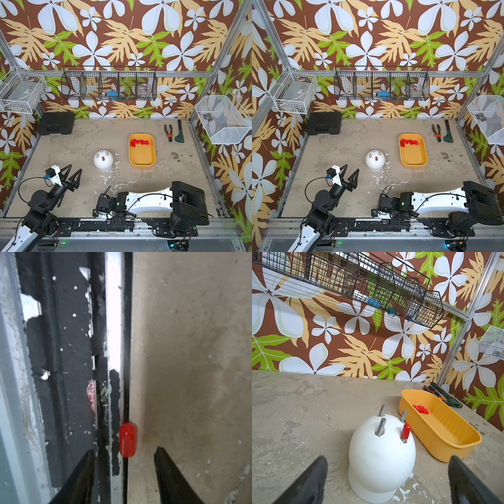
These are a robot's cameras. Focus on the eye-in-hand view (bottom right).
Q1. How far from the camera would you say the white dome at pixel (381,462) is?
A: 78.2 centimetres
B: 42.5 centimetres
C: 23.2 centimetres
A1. C

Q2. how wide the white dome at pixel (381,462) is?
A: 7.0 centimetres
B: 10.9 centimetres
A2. B

